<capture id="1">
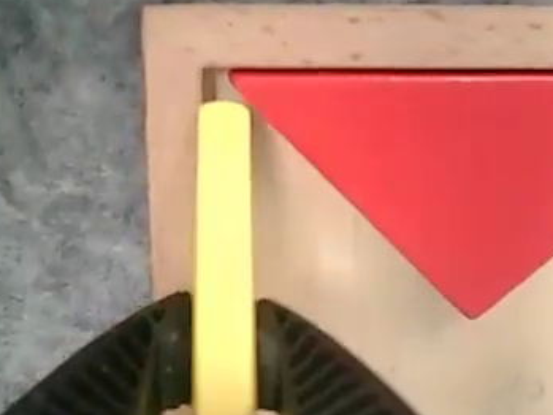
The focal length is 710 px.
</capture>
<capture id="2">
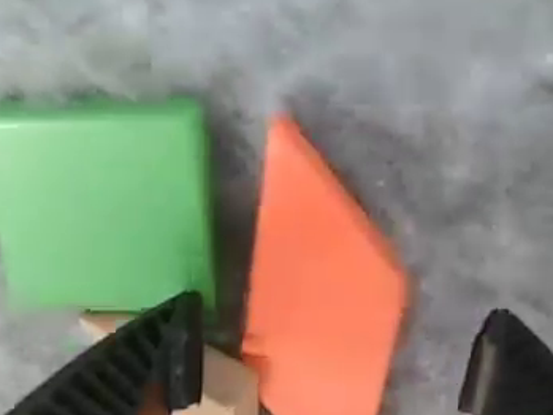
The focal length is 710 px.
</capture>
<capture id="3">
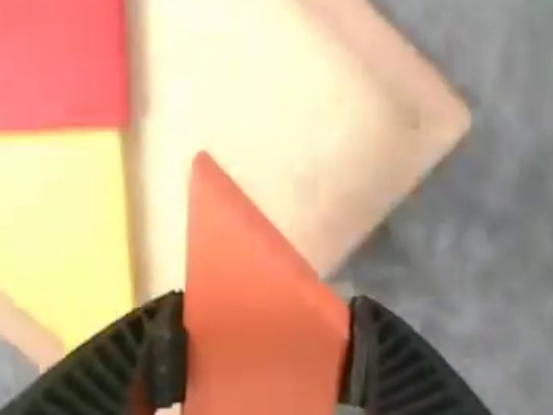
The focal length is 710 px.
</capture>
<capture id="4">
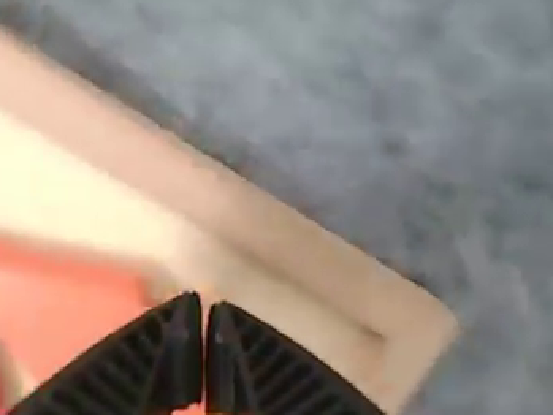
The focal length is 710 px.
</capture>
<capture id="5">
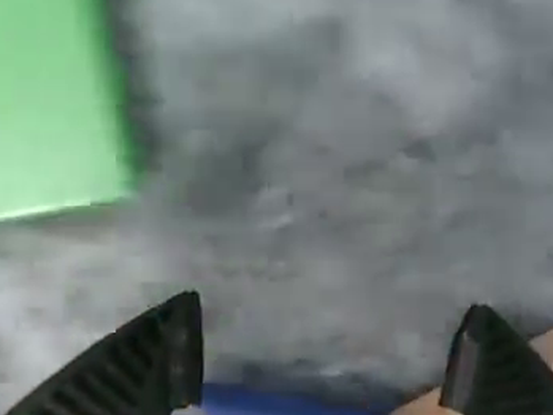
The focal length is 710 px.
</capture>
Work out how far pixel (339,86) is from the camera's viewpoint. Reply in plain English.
The camera is separated from pixel (339,86) by 4.4 inches.

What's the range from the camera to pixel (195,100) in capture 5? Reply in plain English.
Pixel (195,100) in capture 5 lies at roughly 4.4 inches from the camera.

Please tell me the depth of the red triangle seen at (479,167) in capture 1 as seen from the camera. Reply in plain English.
The range from the camera to the red triangle seen at (479,167) in capture 1 is 5.3 inches.

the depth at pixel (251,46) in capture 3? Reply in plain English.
Pixel (251,46) in capture 3 appears at a camera distance of 7.0 inches.

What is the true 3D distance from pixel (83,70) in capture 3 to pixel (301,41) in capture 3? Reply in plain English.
distance from pixel (83,70) in capture 3 to pixel (301,41) in capture 3 is roughly 2.1 inches

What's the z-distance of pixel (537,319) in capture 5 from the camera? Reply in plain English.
Measured from the camera, pixel (537,319) in capture 5 is 5.0 inches away.

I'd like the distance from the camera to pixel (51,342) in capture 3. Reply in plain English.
From the lens, pixel (51,342) in capture 3 is about 7.2 inches away.

